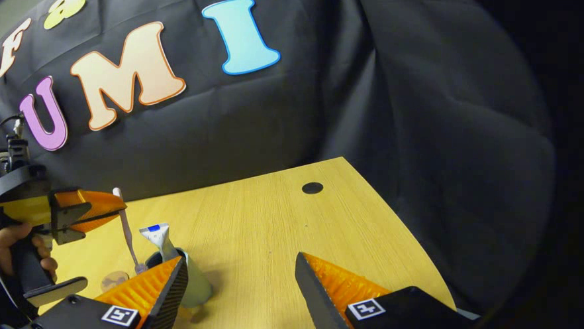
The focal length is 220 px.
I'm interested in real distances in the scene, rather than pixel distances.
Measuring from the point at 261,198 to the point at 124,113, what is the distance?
1.693 ft

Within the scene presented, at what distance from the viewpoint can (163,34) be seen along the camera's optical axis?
0.436 metres

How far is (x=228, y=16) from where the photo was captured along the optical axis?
47.0cm

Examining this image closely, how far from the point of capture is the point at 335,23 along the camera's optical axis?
1.825 feet

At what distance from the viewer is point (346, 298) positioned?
0.285 feet

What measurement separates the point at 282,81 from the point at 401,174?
561 mm

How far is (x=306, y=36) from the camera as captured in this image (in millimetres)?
546

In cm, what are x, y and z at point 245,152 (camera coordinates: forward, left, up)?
(63.6, 13.9, 4.0)

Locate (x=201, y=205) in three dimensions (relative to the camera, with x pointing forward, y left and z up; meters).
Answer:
(0.528, 0.241, -0.129)

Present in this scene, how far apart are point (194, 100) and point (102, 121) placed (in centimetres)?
32.7

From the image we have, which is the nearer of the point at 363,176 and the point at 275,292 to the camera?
the point at 275,292

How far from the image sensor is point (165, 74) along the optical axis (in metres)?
0.487

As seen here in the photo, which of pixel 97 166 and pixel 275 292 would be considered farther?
pixel 97 166

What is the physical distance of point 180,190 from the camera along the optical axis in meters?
0.633

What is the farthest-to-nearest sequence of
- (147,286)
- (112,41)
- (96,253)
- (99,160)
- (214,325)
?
(99,160) > (112,41) > (96,253) > (214,325) > (147,286)

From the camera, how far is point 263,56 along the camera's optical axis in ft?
1.771

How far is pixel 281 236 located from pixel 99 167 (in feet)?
2.194

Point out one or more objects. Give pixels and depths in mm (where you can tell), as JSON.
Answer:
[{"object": "cup", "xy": [193, 280], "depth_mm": 227}, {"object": "upright toothbrush", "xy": [126, 231]}]
